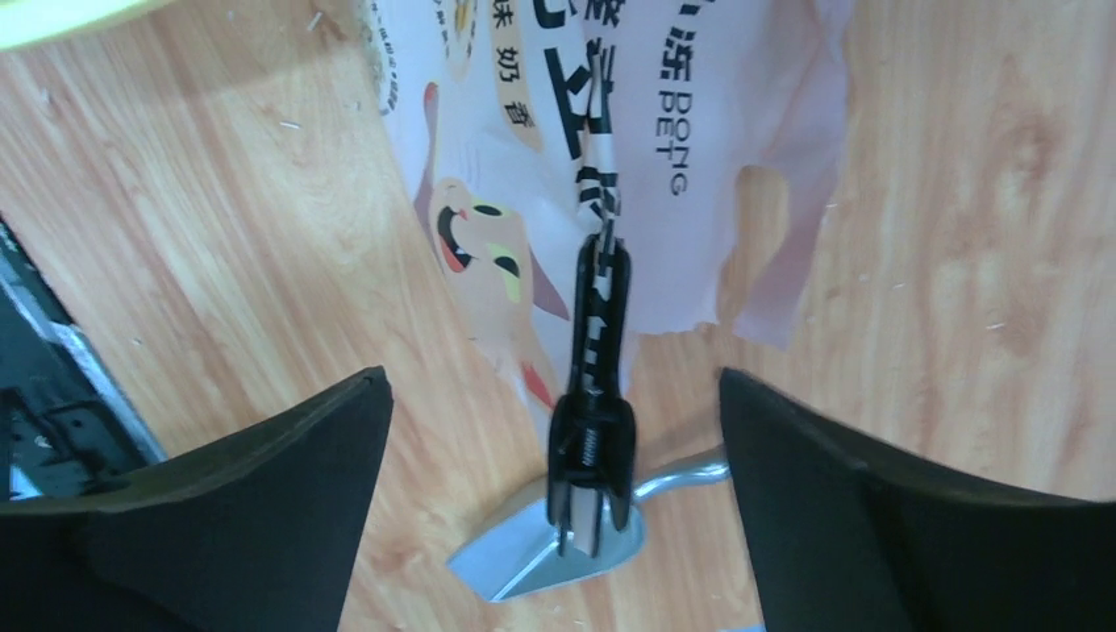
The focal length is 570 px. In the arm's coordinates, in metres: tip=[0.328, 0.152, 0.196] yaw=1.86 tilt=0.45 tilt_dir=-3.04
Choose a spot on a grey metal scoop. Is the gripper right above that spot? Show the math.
Grey metal scoop: pixel (509, 565)
Where the gripper would land: (515, 210)
Offset right in the image ≈ -0.016 m
Offset up in the image ≈ -0.246 m
Image right, in the arm's axes = (cos(yaw), sin(yaw)) = (cos(1.86), sin(1.86)) = (-0.285, 0.958)
Image up, in the arm's axes = (-sin(yaw), cos(yaw)) = (-0.958, -0.285)
Move = offset right * image right + offset up * image up = -0.016 * (-0.285, 0.958) + (-0.246) * (-0.958, -0.285) = (0.240, 0.055) m
Goal = tip + move = (0.328, 0.152) + (0.240, 0.055) = (0.568, 0.207) m
Length of the move = sqrt(0.240^2 + 0.055^2) = 0.246 m
Lined up (within 0.02 m)? 0.246 >= 0.02, so no
